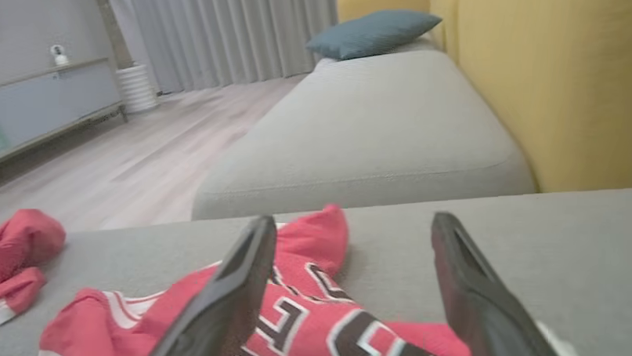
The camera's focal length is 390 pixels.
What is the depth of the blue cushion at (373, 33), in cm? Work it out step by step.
Real size ~ 51.3 cm
Endpoints: (317, 52), (433, 15)
Size in pixels = sqrt((433 - 317)**2 + (52 - 15)**2) = 122 px
Depth = focal length * real size / size in pixels = 390 * 51.3 / 122 = 164.0 cm
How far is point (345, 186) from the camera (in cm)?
58.1
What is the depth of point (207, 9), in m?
3.549
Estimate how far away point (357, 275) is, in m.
0.298
